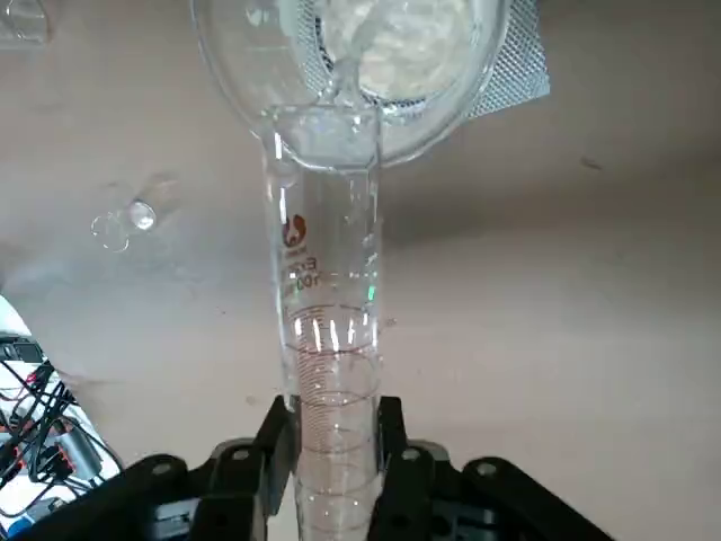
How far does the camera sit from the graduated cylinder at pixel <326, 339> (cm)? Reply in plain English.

The graduated cylinder at pixel <326, 339> sits 12.7cm from the camera.

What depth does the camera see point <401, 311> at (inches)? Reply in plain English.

Relative to the camera, point <401, 311> sits at a depth of 17.9in.

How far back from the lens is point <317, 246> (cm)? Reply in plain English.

Point <317, 246> is at a depth of 12.0cm.

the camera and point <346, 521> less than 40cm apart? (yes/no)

Yes.

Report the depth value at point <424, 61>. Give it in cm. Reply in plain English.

Point <424, 61> sits 22.6cm from the camera.

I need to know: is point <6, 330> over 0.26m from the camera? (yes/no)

Yes.

